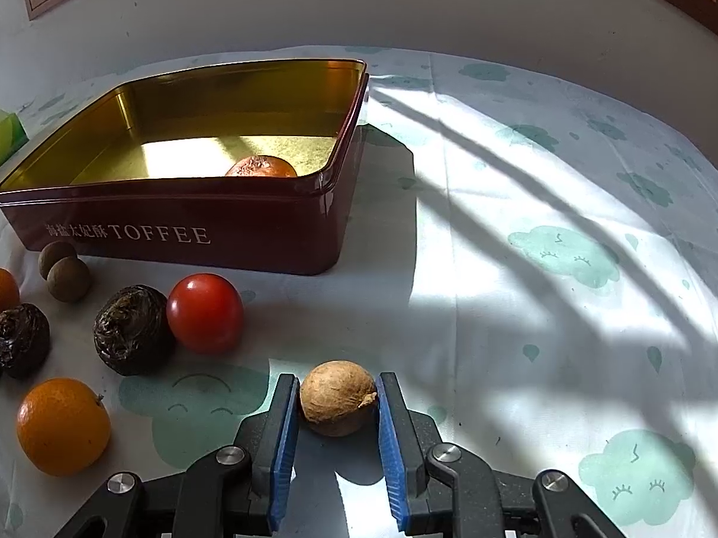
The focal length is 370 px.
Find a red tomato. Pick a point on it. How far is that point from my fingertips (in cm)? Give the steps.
Where the fingertips would meet: pixel (338, 394), depth ≈ 12.9 cm
Red tomato: pixel (205, 306), depth ≈ 12.5 cm
Forward = object depth − fingertip depth = 12.5 − 12.9 = -0.4 cm
Right of the fingertips ≈ -4.8 cm
Down from the fingertips ≈ -3.2 cm
Total distance = √(forward² + right² + down²) = √((-0.4)² + (-4.8)² + (-3.2)²) = 5.8 cm
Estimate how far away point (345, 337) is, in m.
0.144
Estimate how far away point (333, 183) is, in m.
0.138
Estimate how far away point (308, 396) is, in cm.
10.9
